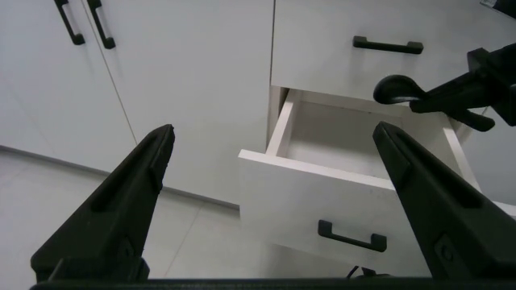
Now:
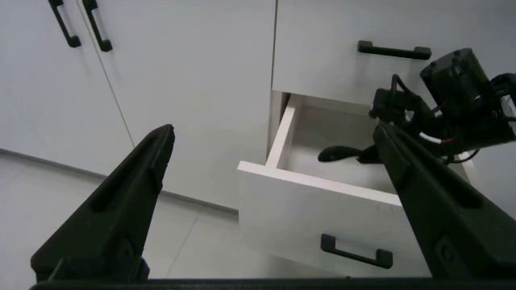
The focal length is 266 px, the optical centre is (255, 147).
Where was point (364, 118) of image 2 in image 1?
[362, 114]
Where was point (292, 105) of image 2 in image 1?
[290, 100]
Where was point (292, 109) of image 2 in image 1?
[290, 104]
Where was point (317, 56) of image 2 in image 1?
[314, 51]
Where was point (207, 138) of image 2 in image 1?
[208, 133]
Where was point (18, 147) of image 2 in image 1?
[21, 145]
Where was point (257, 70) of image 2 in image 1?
[256, 65]
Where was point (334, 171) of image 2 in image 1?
[332, 165]
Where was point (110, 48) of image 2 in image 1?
[113, 46]
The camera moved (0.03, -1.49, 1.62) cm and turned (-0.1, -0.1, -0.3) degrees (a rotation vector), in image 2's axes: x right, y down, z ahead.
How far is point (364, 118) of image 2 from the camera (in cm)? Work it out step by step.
Match in image 1: (362, 114)
Lens distortion: small
Without the rotation = (362, 114) rotated by (0.1, 0.1, 0.3) degrees = (363, 114)
Parallax in y = 114 - 118 = -4 px, too small to triangulate
Estimated depth ≈ 71.2 cm
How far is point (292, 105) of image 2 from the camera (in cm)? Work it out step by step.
Match in image 1: (290, 100)
Lens distortion: small
Without the rotation = (290, 100) rotated by (0.1, 0.1, 0.3) degrees = (291, 100)
Parallax in y = 100 - 105 = -5 px, too small to triangulate
Estimated depth ≈ 53.1 cm
